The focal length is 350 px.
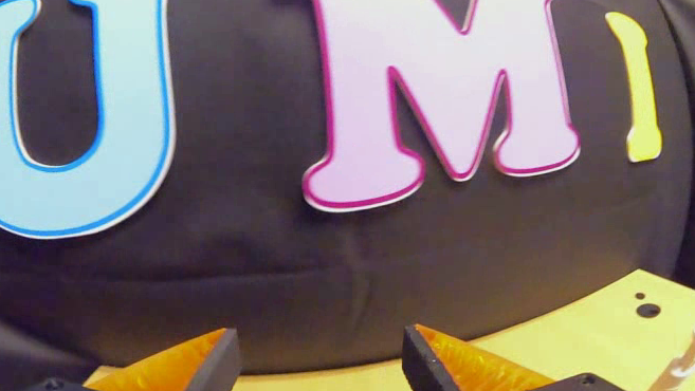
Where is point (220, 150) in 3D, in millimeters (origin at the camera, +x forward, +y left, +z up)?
(277, 110, 44)

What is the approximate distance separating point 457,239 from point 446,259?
0.03 metres

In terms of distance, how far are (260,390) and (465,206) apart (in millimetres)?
422

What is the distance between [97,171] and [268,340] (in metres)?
0.31

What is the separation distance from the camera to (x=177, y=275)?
0.32 m

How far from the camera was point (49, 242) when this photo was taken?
10.57 inches

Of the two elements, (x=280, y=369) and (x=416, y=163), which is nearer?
(x=416, y=163)

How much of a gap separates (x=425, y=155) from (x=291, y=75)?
16.0 cm

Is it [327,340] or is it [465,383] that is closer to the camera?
[465,383]

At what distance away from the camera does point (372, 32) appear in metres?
0.29

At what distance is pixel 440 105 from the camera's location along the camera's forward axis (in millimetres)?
318

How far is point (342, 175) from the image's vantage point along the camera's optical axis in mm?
317

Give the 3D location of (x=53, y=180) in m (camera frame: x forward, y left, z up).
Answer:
(0.240, 0.287, 0.012)

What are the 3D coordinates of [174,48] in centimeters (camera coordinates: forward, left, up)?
(24.3, 15.1, 14.7)

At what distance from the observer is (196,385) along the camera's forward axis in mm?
85

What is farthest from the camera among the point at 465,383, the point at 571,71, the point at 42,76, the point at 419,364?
the point at 571,71

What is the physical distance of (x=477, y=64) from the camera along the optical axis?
0.32 m

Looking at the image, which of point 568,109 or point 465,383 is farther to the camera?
point 568,109

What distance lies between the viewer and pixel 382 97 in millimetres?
303

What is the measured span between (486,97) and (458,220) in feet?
0.51

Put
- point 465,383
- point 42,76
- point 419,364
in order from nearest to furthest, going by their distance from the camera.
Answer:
point 465,383 → point 419,364 → point 42,76

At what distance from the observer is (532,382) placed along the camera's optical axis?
0.265ft

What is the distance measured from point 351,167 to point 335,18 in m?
0.16
